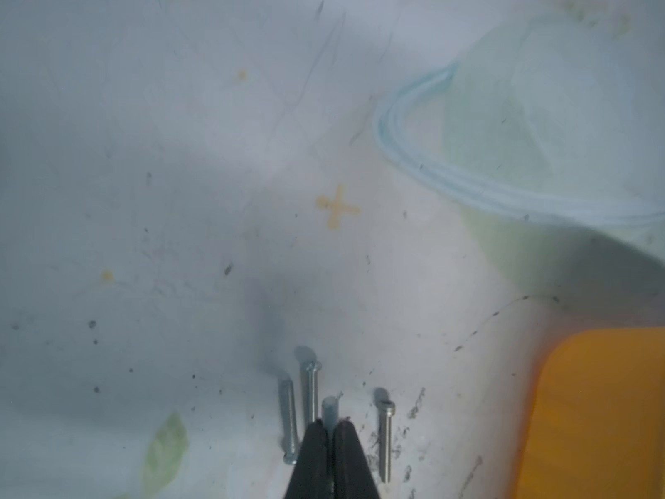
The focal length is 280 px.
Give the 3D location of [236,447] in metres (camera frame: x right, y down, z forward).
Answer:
(-0.044, 0.085, 0.122)

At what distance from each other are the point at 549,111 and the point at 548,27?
0.061 m

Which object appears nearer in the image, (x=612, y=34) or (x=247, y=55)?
(x=247, y=55)

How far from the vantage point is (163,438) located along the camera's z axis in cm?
11.8

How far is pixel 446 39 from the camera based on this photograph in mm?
187

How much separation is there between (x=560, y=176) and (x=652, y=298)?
9.8 centimetres

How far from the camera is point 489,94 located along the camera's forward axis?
0.187 m

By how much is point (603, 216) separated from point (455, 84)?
0.129m

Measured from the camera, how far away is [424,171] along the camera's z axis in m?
0.167

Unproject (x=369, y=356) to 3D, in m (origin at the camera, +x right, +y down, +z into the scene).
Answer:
(0.019, 0.052, 0.142)

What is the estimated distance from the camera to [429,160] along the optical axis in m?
0.169

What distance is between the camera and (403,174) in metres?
0.164

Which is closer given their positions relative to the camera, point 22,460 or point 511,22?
point 22,460

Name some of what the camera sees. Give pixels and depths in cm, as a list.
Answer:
- screw (313, 396): 13.3 cm

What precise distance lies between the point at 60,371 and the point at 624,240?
32.5 cm

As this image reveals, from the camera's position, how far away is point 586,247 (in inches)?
7.19

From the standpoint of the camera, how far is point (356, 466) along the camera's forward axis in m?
0.067

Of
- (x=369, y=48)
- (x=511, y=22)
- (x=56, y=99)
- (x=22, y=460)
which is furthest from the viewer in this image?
(x=511, y=22)
